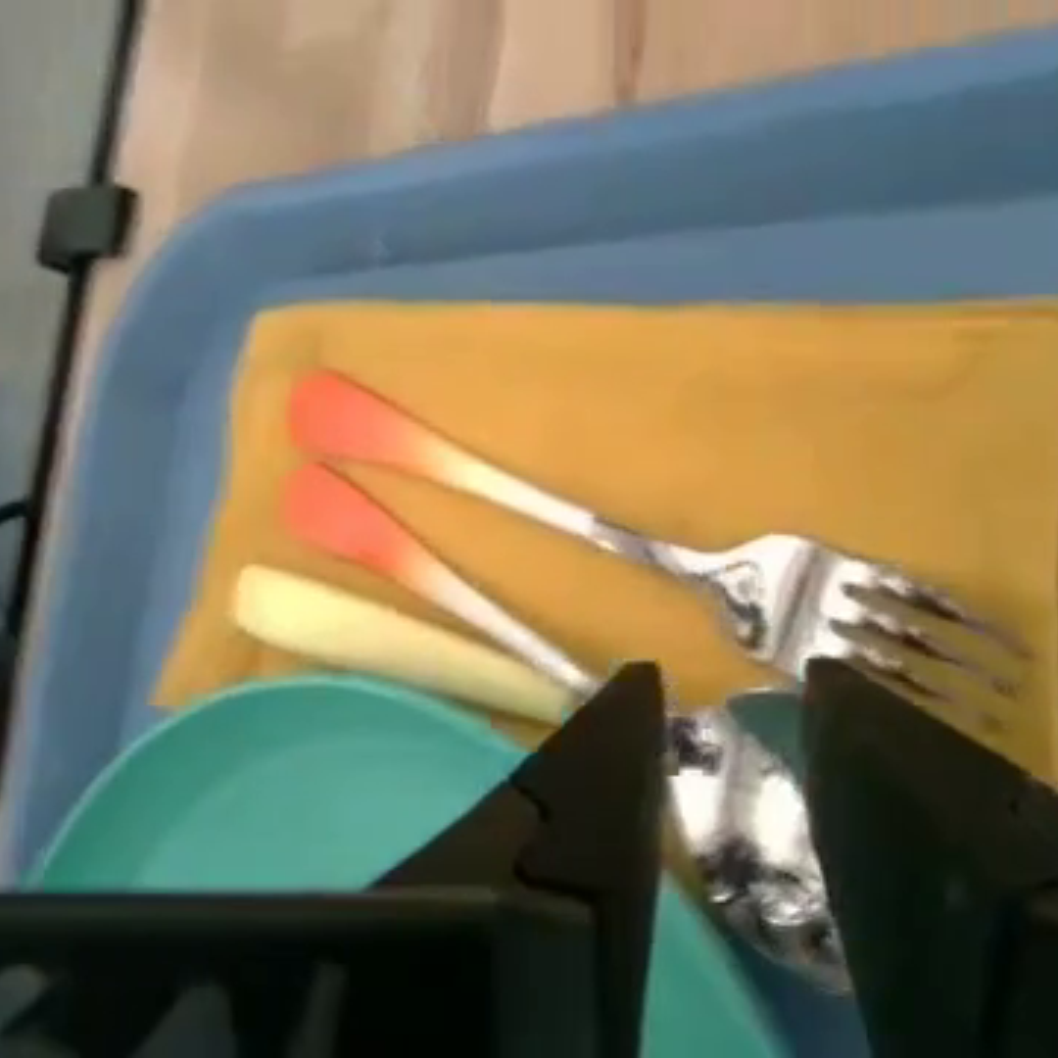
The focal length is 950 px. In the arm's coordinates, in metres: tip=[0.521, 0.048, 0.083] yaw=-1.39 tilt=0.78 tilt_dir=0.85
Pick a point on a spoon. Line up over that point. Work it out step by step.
Spoon: pixel (739, 812)
Spot straight below the gripper: (900, 713)
Error right in the image ≈ -0.024 m
Error up in the image ≈ -0.016 m
Image right, in the arm's axes = (cos(yaw), sin(yaw)) = (cos(-1.39), sin(-1.39)) = (0.180, -0.984)
Image up, in the arm's axes = (-sin(yaw), cos(yaw)) = (0.984, 0.180)
Move = error right × image right + error up × image up = -0.024 × (0.180, -0.984) + (-0.016) × (0.984, 0.180) = (-0.020, 0.021) m
Goal = tip + move = (0.521, 0.048) + (-0.020, 0.021) = (0.501, 0.069) m
Distance to move = √((-0.020)² + 0.021²) = 0.029 m
Lined up before the move (within 0.02 m)? 0.029 ≥ 0.02, so no
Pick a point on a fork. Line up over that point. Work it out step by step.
Fork: pixel (780, 574)
Spot straight below the gripper: (900, 713)
Error right in the image ≈ -0.020 m
Error up in the image ≈ 0.026 m
Image right, in the arm's axes = (cos(yaw), sin(yaw)) = (cos(-1.39), sin(-1.39)) = (0.180, -0.984)
Image up, in the arm's axes = (-sin(yaw), cos(yaw)) = (0.984, 0.180)
Move = error right × image right + error up × image up = -0.020 × (0.180, -0.984) + 0.026 × (0.984, 0.180) = (0.022, 0.024) m
Goal = tip + move = (0.521, 0.048) + (0.022, 0.024) = (0.543, 0.072) m
Distance to move = √(0.022² + 0.024²) = 0.033 m
Lined up before the move (within 0.02 m)? 0.033 ≥ 0.02, so no
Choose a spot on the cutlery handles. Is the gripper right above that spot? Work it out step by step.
Cutlery handles: pixel (342, 521)
Spot straight below the gripper: (900, 713)
Error right in the image ≈ -0.137 m
Error up in the image ≈ 0.050 m
Image right, in the arm's axes = (cos(yaw), sin(yaw)) = (cos(-1.39), sin(-1.39)) = (0.180, -0.984)
Image up, in the arm's axes = (-sin(yaw), cos(yaw)) = (0.984, 0.180)
Move = error right × image right + error up × image up = -0.137 × (0.180, -0.984) + 0.050 × (0.984, 0.180) = (0.025, 0.144) m
Goal = tip + move = (0.521, 0.048) + (0.025, 0.144) = (0.546, 0.192) m
Distance to move = √(0.025² + 0.144²) = 0.146 m
Lined up (within 0.02 m)? 0.146 ≥ 0.02, so no
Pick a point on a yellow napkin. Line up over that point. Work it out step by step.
Yellow napkin: pixel (574, 383)
Spot straight below the gripper: (900, 713)
Error right in the image ≈ -0.066 m
Error up in the image ≈ 0.073 m
Image right, in the arm's axes = (cos(yaw), sin(yaw)) = (cos(-1.39), sin(-1.39)) = (0.180, -0.984)
Image up, in the arm's axes = (-sin(yaw), cos(yaw)) = (0.984, 0.180)
Move = error right × image right + error up × image up = -0.066 × (0.180, -0.984) + 0.073 × (0.984, 0.180) = (0.060, 0.078) m
Goal = tip + move = (0.521, 0.048) + (0.060, 0.078) = (0.581, 0.126) m
Distance to move = √(0.060² + 0.078²) = 0.098 m
Lined up before the move (within 0.02 m)? 0.098 ≥ 0.02, so no
